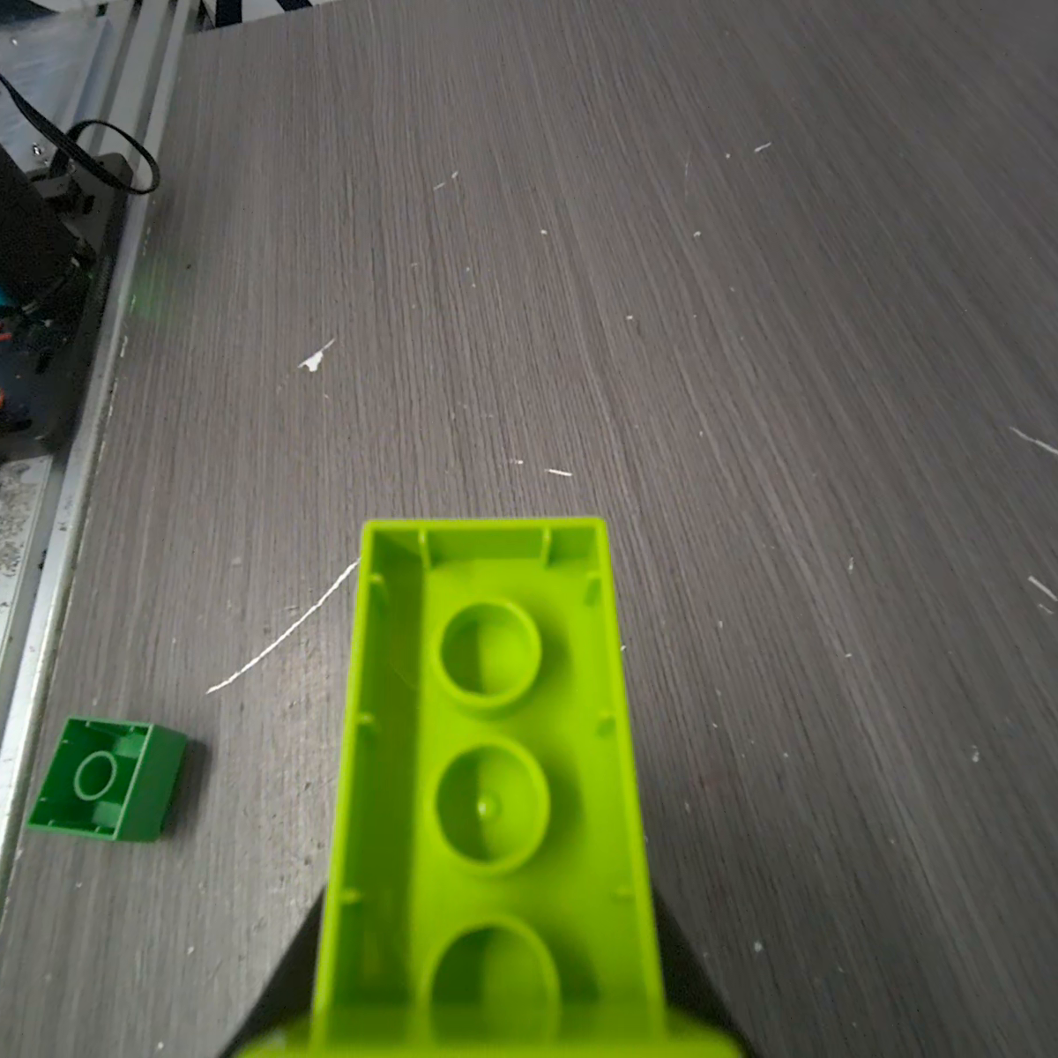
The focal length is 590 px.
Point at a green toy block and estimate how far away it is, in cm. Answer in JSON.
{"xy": [107, 787], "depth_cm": 18.3}
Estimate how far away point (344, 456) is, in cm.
24.9
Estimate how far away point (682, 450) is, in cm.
22.9
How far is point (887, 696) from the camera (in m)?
0.183
